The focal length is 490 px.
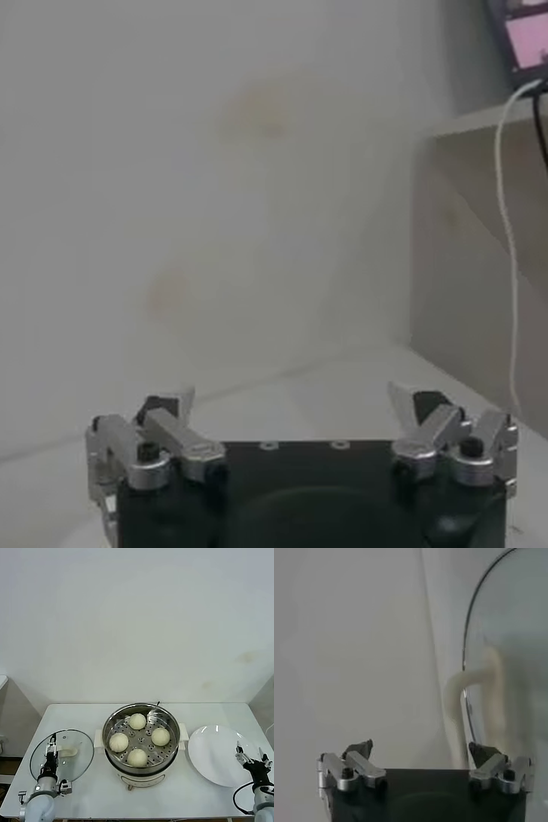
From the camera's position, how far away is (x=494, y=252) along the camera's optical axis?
0.66 metres

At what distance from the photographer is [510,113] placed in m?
0.44

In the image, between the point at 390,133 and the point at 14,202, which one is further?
the point at 390,133

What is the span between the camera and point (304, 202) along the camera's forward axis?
23.67 inches

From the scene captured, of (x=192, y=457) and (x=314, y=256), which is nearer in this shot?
(x=192, y=457)

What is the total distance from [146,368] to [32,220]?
21.3 centimetres

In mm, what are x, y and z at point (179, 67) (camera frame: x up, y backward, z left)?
(232, -553, 107)

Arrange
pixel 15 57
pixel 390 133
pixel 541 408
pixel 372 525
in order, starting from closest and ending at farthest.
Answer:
pixel 372 525 → pixel 15 57 → pixel 390 133 → pixel 541 408

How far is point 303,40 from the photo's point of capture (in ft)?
1.89

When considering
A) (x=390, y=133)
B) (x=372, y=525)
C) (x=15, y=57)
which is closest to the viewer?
(x=372, y=525)

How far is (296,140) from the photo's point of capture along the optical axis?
589 millimetres

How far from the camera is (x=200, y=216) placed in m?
0.58

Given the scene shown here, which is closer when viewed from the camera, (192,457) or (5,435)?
(192,457)

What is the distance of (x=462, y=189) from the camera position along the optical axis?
2.095 feet

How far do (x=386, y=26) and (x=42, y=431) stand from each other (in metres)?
0.63

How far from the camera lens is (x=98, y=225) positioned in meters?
0.56

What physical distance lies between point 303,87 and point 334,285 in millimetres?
241

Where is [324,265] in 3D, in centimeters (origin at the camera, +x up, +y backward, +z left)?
(1.0, -61.7, -6.2)

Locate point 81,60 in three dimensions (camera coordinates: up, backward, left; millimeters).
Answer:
(232, -533, 210)

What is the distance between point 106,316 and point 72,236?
0.10 m

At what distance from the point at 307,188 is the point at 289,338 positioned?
0.19 metres

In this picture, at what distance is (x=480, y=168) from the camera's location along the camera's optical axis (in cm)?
63.7

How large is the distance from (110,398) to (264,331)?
0.20 metres
